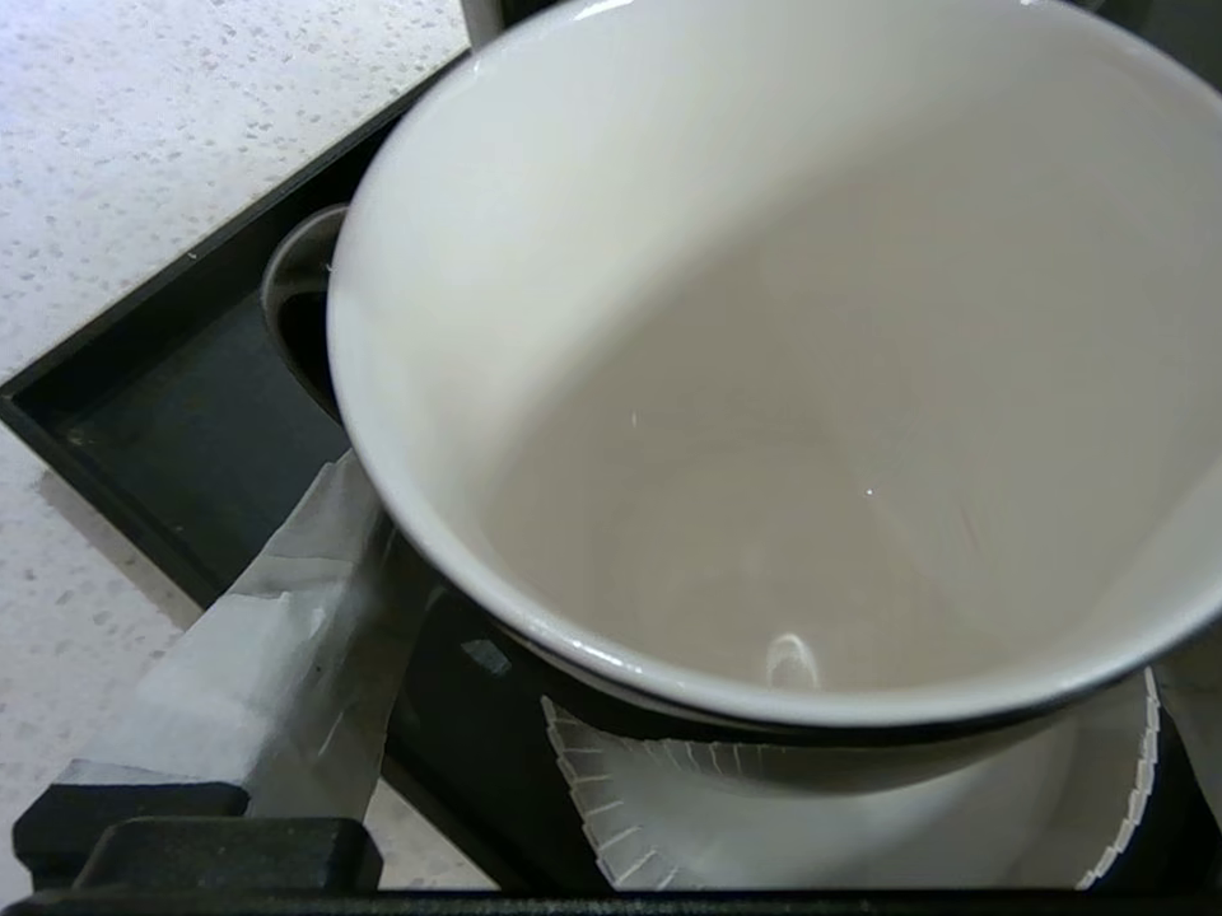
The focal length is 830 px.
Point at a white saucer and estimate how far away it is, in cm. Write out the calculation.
Location: (1004, 809)
Edges: (577, 805), (1153, 776)
Size in the image = √((1153 − 577)² + (805 − 776)²) = 577 px
Real size ≈ 9.6 cm
Depth = focal length × real size / size in the image = 830 × 9.6 / 577 = 13.8 cm
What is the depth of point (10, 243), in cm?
23.9
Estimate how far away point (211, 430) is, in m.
0.195
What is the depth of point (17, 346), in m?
0.220
